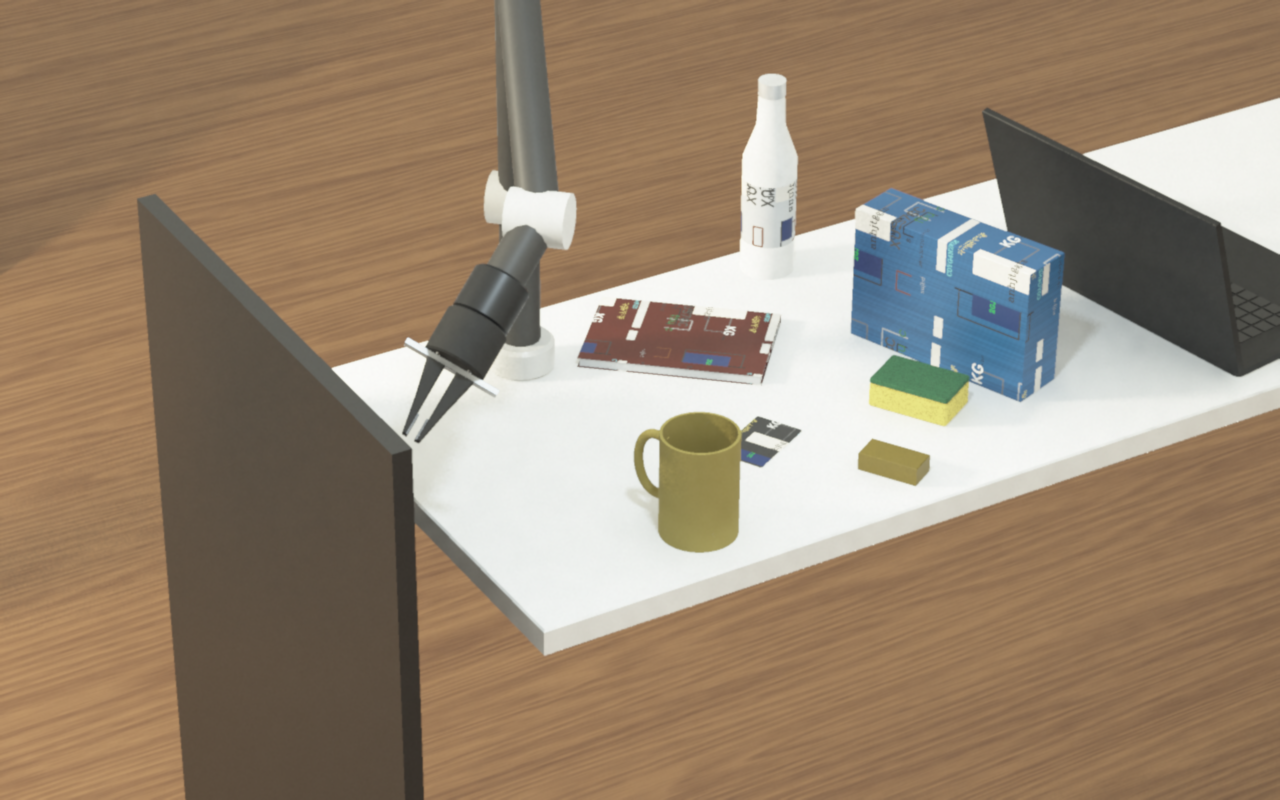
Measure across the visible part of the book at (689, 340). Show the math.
True size: about 19.9 cm
Endpoints: (588, 331), (772, 349)
Apparent size = sqrt((772 - 588)^2 + (349 - 331)^2) = 185 px
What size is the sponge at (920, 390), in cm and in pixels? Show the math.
True size: about 10.1 cm
Endpoints: (871, 376), (965, 403)
Apparent size = sqrt((965 - 871)^2 + (403 - 376)^2) = 98 px
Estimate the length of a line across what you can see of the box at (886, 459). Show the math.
True size: about 7.1 cm
Endpoints: (859, 452), (927, 471)
Apparent size = sqrt((927 - 859)^2 + (471 - 452)^2) = 71 px
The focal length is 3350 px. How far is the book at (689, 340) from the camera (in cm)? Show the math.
Distance from the camera = focal length * true size / apparent size = 3350 * 19.9 / 185 = 360.4 cm
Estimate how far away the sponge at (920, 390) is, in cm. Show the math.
Distance from the camera = focal length * true size / apparent size = 3350 * 10.1 / 98 = 345.3 cm
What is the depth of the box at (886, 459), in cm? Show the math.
Distance from the camera = focal length * true size / apparent size = 3350 * 7.1 / 71 = 335.0 cm
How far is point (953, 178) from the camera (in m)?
5.318
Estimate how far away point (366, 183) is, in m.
5.291
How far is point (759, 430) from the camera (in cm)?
344.4
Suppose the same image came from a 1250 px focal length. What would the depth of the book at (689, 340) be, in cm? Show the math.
Distance from the camera = focal length * true size / apparent size = 1250 * 19.9 / 185 = 134.5 cm
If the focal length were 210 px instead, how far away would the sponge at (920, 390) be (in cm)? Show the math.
Distance from the camera = focal length * true size / apparent size = 210 * 10.1 / 98 = 21.6 cm
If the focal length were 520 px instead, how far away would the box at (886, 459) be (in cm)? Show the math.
Distance from the camera = focal length * true size / apparent size = 520 * 7.1 / 71 = 52.0 cm
